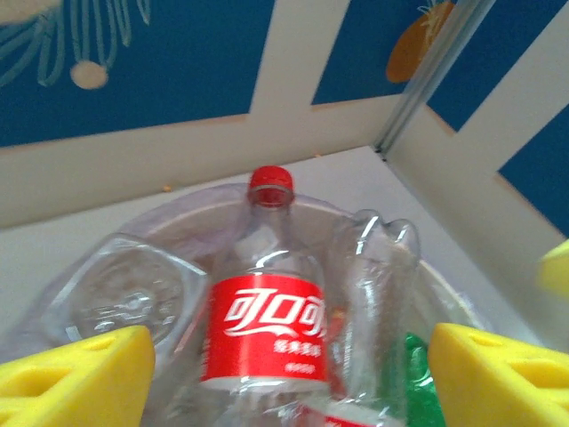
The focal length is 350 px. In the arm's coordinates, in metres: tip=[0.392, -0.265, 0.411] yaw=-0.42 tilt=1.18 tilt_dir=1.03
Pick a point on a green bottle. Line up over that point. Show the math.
Green bottle: at (418, 378)
Going straight down, the gripper lands at: (243, 406)
Offset right in the image ≈ 0.111 m
Offset up in the image ≈ 0.028 m
Image right, in the arm's axes = (cos(yaw), sin(yaw)) = (cos(-0.42), sin(-0.42)) = (0.913, -0.408)
Image up, in the arm's axes = (-sin(yaw), cos(yaw)) = (0.408, 0.913)
Move = offset right × image right + offset up × image up = 0.111 × (0.913, -0.408) + 0.028 × (0.408, 0.913) = (0.113, -0.020) m
Goal = tip + move = (0.392, -0.265) + (0.113, -0.020) = (0.505, -0.285) m
Length of the move = √(0.113² + (-0.020)²) = 0.115 m
Lined up before the move (within 0.02 m)? 0.115 ≥ 0.02, so no
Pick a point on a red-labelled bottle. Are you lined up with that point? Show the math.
Red-labelled bottle: at (265, 328)
Going straight down, the gripper lands at: (243, 406)
Offset right in the image ≈ 0.005 m
Offset up in the image ≈ 0.028 m
Image right, in the arm's axes = (cos(yaw), sin(yaw)) = (cos(-0.42), sin(-0.42)) = (0.913, -0.408)
Image up, in the arm's axes = (-sin(yaw), cos(yaw)) = (0.408, 0.913)
Move = offset right × image right + offset up × image up = 0.005 × (0.913, -0.408) + 0.028 × (0.408, 0.913) = (0.016, 0.024) m
Goal = tip + move = (0.392, -0.265) + (0.016, 0.024) = (0.408, -0.241) m
Length of the move = √(0.016² + 0.024²) = 0.029 m
Lined up (within 0.02 m)? 0.029 ≥ 0.02, so no
